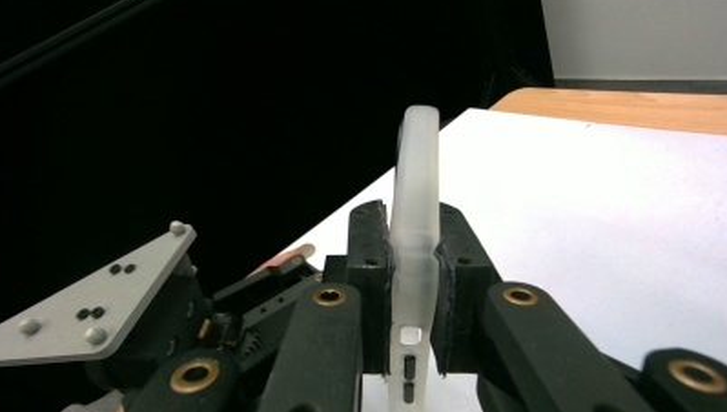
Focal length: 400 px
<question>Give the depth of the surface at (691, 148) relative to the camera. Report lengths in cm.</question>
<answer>approx. 34.0 cm</answer>
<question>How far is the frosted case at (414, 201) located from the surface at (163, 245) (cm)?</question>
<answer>approx. 14.2 cm</answer>
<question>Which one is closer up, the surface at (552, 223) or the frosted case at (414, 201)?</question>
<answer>the frosted case at (414, 201)</answer>
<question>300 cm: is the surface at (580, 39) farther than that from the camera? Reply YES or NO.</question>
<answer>NO</answer>
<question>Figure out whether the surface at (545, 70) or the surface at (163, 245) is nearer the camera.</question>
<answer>the surface at (163, 245)</answer>
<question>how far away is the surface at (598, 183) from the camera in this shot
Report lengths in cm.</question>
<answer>approx. 36.1 cm</answer>
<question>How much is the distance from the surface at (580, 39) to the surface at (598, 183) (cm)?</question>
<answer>approx. 142.5 cm</answer>
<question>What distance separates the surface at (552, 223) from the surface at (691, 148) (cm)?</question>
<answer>approx. 13.6 cm</answer>
